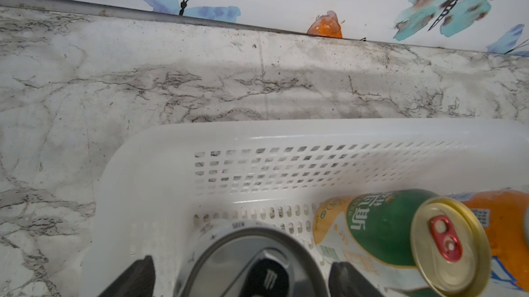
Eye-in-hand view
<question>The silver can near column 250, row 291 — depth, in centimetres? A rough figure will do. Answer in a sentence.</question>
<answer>Measured from the camera, the silver can near column 250, row 291 is 8cm away.</answer>
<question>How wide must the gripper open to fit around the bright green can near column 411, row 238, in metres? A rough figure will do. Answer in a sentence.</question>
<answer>For the bright green can near column 411, row 238, the width is 0.06m.</answer>
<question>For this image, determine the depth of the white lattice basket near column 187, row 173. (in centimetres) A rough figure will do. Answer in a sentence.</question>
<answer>The white lattice basket near column 187, row 173 has a depth from the camera of 16cm.</answer>
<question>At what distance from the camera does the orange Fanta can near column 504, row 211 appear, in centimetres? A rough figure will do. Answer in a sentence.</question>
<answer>Along the camera's viewing axis, the orange Fanta can near column 504, row 211 is 15cm out.</answer>
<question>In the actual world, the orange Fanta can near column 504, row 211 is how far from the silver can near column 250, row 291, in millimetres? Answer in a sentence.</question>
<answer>The actual distance between the orange Fanta can near column 504, row 211 and the silver can near column 250, row 291 is close to 192mm.</answer>
